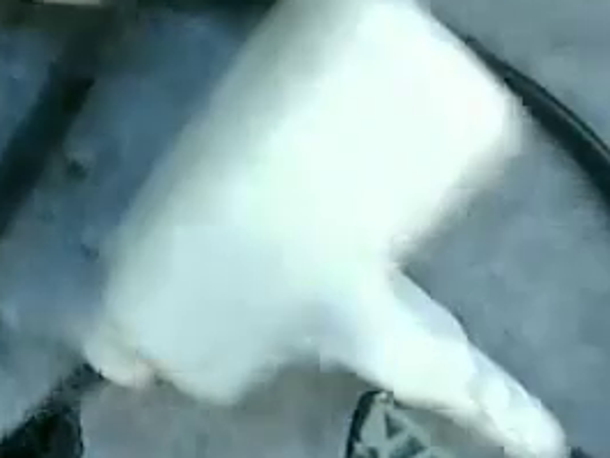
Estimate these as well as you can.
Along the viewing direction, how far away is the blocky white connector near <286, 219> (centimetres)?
12.1cm
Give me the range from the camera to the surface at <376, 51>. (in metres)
0.117m
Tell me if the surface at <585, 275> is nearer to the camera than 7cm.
no
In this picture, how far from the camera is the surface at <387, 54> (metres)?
0.118m
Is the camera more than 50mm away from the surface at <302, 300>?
yes
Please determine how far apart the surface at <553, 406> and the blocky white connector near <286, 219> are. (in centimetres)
5.7cm
